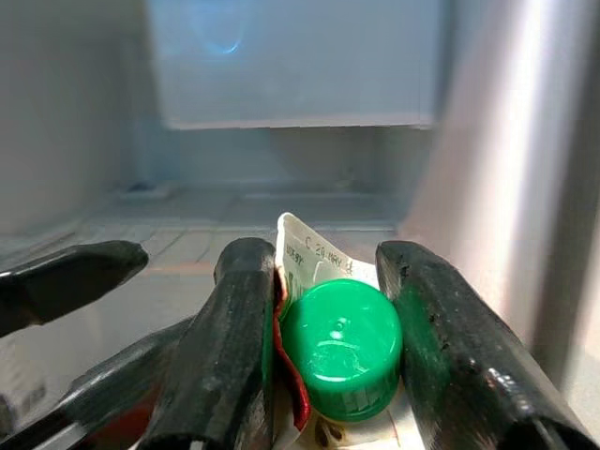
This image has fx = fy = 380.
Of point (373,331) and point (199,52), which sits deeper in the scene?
Point (199,52) is the farther one.
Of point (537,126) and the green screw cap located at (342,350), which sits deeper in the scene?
Point (537,126) is the farther one.
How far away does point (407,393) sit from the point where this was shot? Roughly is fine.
About 8 centimeters.
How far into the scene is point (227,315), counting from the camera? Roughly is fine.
The depth is 6 centimeters.
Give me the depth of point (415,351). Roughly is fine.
Maybe 7 centimeters.
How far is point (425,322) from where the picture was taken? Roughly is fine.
7 centimeters or so.
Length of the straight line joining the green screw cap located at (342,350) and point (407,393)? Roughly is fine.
Estimated: 2 centimeters.
